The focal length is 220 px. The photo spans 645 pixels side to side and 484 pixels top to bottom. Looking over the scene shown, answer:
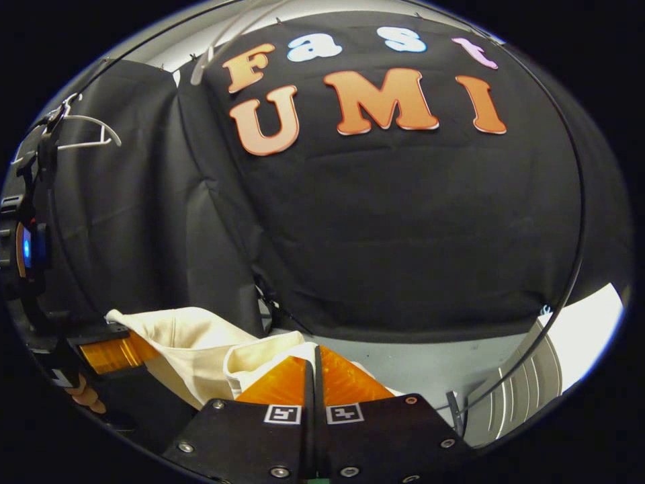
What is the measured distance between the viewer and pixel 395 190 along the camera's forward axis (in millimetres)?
737

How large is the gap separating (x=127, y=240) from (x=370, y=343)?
1.366 metres

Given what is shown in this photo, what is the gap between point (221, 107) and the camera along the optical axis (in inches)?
29.91

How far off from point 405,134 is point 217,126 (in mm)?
858

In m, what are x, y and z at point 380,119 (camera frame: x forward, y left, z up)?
(0.634, -0.219, 0.501)

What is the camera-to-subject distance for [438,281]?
82.5 centimetres

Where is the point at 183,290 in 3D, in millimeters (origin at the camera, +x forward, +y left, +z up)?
(801, 628, -247)

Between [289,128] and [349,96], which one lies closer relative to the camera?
[349,96]

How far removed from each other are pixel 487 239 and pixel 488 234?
0.087 feet

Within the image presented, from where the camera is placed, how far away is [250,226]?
101.5cm

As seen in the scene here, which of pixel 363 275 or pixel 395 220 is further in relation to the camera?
pixel 363 275

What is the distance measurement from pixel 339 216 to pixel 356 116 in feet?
1.494

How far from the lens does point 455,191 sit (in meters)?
0.661

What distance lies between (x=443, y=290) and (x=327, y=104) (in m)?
0.999

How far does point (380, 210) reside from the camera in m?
0.785

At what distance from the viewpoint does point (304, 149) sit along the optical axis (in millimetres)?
768

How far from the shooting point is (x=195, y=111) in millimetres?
740

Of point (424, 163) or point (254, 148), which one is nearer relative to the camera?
point (424, 163)

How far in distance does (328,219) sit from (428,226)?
400 millimetres

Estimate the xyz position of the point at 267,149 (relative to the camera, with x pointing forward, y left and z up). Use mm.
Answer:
(801, 223, 443)

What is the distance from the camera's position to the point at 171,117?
0.688 metres
